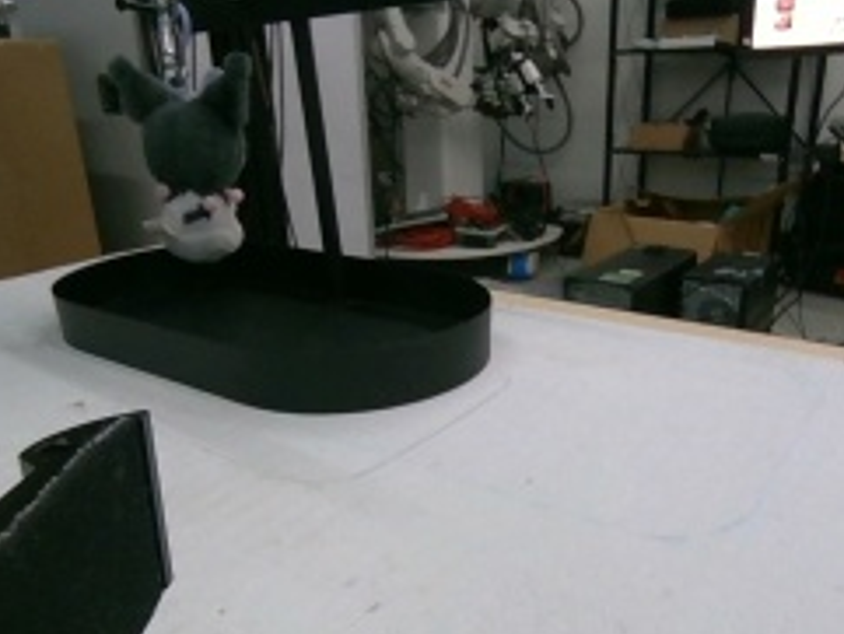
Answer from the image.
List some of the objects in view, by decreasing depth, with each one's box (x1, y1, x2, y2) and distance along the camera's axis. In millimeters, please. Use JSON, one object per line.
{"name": "white desk", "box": [375, 224, 564, 280], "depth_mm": 3196}
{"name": "cardboard box", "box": [627, 123, 697, 154], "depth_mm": 2946}
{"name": "cardboard box", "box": [658, 14, 739, 46], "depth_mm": 2781}
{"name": "cardboard box", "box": [581, 182, 795, 263], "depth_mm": 2415}
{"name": "black storage box", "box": [683, 256, 777, 333], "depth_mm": 1655}
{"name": "black storage box", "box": [564, 245, 697, 315], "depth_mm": 1649}
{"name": "gray plush toy", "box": [98, 53, 252, 263], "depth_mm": 480}
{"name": "black oval tray", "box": [53, 245, 490, 413], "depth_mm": 458}

